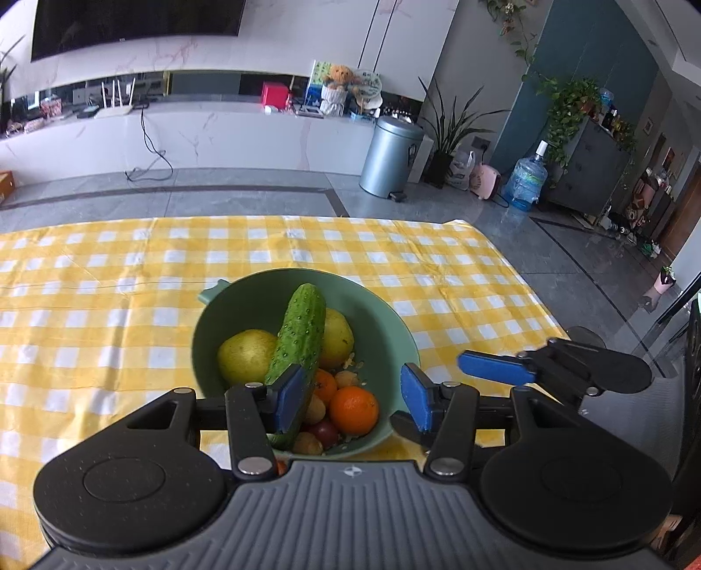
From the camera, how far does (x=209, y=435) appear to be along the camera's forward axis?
0.250 meters

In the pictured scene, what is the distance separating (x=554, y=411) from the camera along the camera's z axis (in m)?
0.078

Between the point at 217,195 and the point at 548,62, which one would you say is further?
the point at 548,62

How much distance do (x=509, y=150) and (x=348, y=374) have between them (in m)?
2.573

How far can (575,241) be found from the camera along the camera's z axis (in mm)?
2190

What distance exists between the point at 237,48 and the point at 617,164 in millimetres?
3440

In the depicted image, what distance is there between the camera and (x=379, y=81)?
1.565m

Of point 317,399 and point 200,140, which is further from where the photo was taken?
point 200,140

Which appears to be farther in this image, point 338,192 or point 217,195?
point 338,192

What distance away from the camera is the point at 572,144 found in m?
2.016

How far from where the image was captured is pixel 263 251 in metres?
0.455

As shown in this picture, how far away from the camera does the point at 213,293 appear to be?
271mm

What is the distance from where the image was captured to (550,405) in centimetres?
8.1

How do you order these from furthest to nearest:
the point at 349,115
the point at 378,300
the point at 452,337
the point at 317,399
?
the point at 349,115, the point at 452,337, the point at 378,300, the point at 317,399

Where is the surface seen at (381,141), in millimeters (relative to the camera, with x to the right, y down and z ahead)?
(147, -731, 1465)

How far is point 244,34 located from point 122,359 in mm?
1670

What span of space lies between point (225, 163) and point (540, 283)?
170.9cm

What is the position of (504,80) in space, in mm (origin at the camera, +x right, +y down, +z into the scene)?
(1077, -1491, 1749)

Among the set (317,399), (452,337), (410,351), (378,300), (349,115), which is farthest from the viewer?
(349,115)

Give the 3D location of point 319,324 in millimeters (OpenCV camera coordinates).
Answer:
(-27, 27, 273)

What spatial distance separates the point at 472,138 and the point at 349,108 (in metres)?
1.002

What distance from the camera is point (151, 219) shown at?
0.443 meters

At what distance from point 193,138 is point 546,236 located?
227.0 cm
